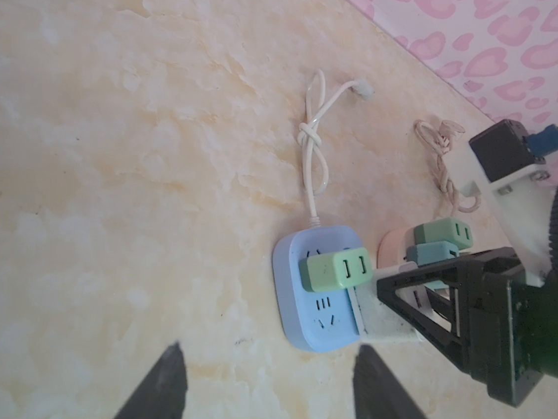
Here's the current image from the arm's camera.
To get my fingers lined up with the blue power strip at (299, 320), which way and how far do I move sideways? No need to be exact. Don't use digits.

right: three centimetres

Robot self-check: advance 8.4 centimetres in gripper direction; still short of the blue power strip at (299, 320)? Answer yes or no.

yes

